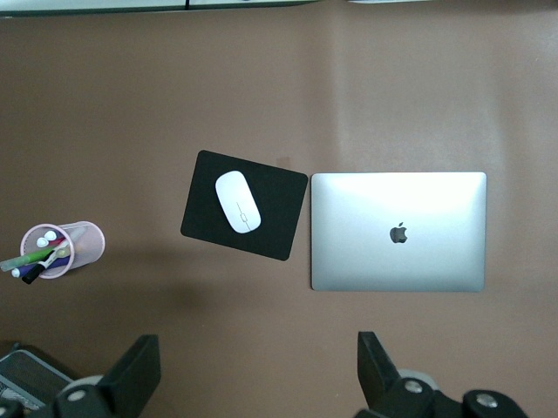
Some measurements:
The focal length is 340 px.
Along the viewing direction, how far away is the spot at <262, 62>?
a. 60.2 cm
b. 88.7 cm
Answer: a
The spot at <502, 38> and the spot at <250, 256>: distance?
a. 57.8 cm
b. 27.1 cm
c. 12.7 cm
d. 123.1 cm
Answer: a
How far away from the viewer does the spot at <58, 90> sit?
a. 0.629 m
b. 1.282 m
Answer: a
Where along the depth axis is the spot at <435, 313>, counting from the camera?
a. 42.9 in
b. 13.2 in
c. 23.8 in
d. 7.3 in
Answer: c
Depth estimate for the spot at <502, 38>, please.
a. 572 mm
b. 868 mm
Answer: a
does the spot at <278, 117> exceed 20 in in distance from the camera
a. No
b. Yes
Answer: b
